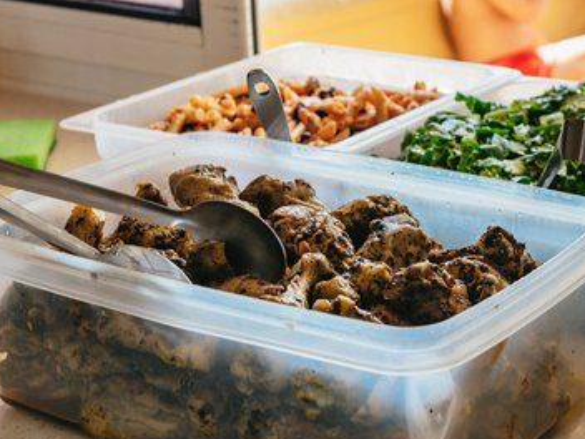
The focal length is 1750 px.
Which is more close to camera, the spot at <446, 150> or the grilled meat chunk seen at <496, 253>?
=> the grilled meat chunk seen at <496, 253>
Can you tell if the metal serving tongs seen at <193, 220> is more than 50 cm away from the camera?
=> yes
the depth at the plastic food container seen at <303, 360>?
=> about 98.6 cm
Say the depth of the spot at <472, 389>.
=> about 100.5 cm
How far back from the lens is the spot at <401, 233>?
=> about 110.9 cm
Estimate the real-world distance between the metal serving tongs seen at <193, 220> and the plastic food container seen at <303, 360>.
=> about 16.5 cm
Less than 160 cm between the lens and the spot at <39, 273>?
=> yes
